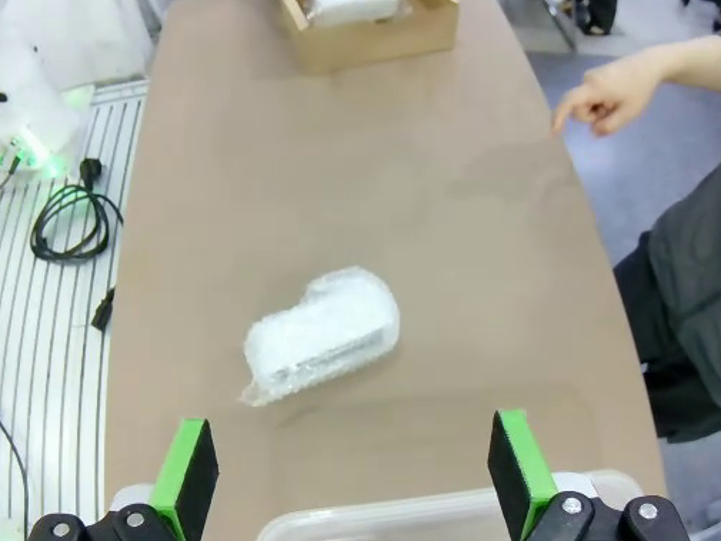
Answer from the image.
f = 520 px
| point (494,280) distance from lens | 58 cm |
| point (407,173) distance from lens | 65 cm |
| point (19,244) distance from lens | 76 cm |
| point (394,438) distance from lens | 50 cm |
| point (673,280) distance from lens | 66 cm |
